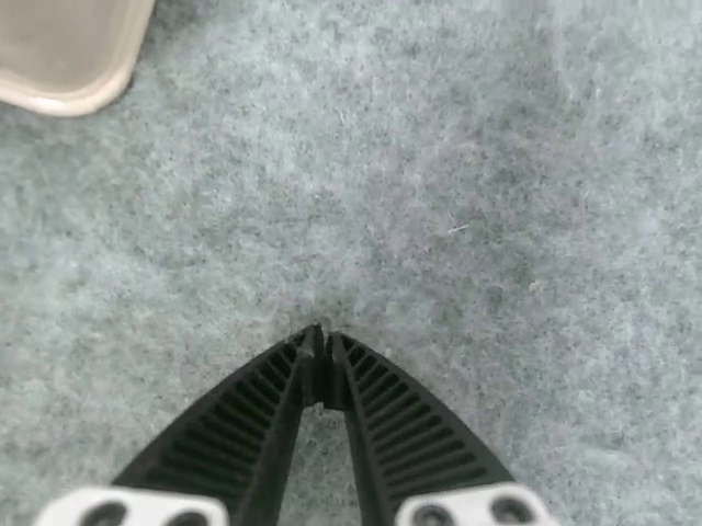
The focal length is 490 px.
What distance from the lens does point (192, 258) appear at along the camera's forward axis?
13.9 cm

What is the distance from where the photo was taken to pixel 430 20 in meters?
0.158

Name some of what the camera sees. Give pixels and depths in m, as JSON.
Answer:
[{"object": "basket", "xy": [66, 56], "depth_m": 0.124}]

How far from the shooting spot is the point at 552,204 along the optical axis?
163 millimetres

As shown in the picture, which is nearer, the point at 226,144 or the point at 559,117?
the point at 226,144

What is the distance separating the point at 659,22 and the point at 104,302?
0.202 metres

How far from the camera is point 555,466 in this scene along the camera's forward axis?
15.5cm

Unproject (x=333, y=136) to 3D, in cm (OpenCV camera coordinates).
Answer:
(-0.9, -3.9, 15.0)

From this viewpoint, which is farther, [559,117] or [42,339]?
[559,117]

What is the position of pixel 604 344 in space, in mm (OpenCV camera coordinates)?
(79, 27, 163)

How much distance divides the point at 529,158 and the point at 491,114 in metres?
0.019

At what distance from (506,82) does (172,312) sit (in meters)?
0.126

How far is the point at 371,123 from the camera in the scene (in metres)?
0.153

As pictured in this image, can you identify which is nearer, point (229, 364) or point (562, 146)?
point (229, 364)

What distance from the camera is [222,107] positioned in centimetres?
14.4

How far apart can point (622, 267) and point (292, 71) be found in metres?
0.124

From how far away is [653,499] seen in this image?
0.528ft

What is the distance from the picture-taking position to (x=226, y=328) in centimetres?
13.9
